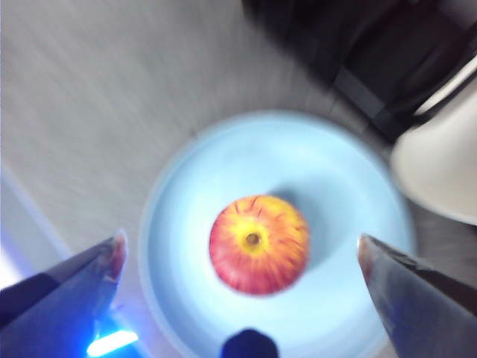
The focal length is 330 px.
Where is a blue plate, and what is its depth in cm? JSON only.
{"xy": [295, 156], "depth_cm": 27.2}
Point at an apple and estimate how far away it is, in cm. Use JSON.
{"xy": [258, 242], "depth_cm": 20.7}
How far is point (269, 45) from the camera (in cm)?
29.0
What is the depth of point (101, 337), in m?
0.079
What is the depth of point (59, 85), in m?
0.311
